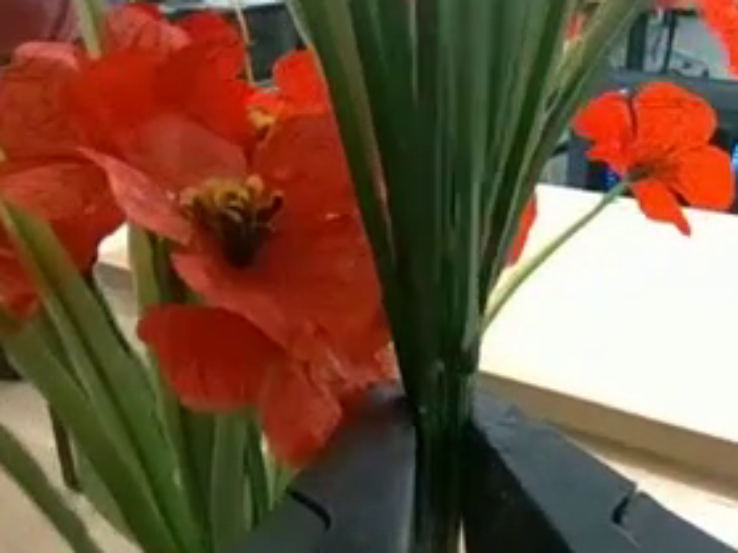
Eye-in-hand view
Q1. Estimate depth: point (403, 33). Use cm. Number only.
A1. 8.6

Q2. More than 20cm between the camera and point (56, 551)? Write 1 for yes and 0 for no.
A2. 1

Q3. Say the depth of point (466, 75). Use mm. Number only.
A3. 88

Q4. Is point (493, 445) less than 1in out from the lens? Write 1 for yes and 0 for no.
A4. 0

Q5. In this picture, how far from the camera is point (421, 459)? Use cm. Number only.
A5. 9.7

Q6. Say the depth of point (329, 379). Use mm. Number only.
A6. 110

